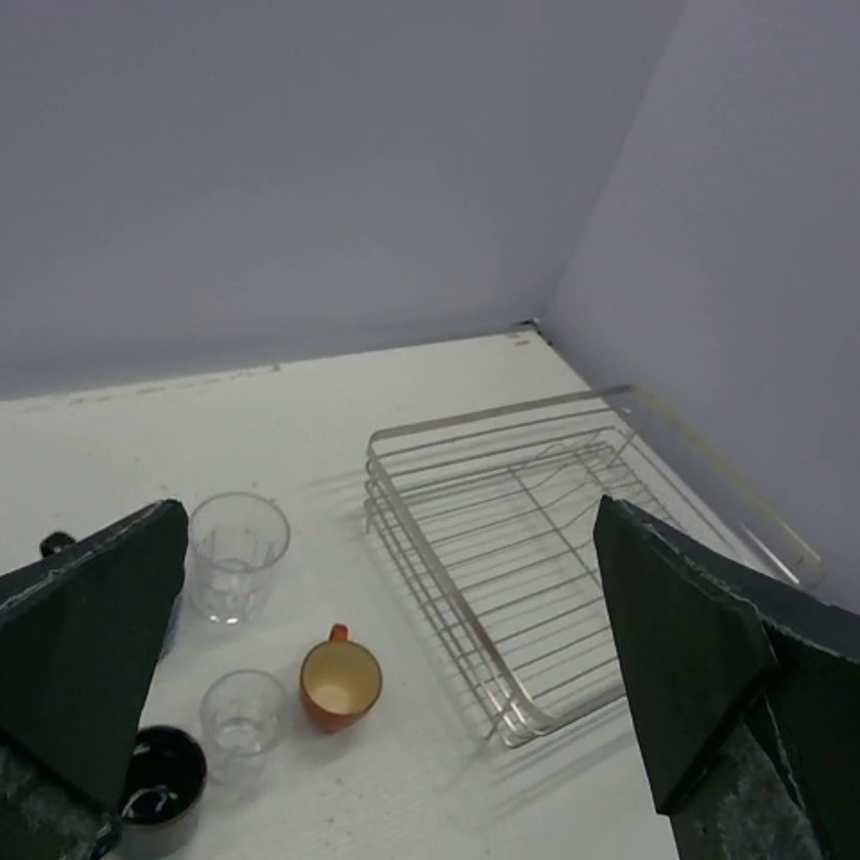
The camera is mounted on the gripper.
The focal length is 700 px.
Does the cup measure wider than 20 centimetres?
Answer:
no
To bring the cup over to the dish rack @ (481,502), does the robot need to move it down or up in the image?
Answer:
up
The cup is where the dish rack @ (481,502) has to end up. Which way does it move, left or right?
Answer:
left
